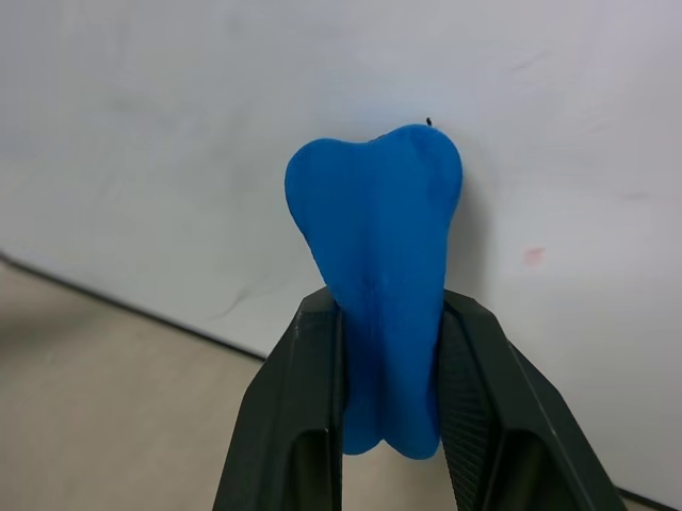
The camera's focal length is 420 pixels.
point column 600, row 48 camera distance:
78 millimetres
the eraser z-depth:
82 millimetres
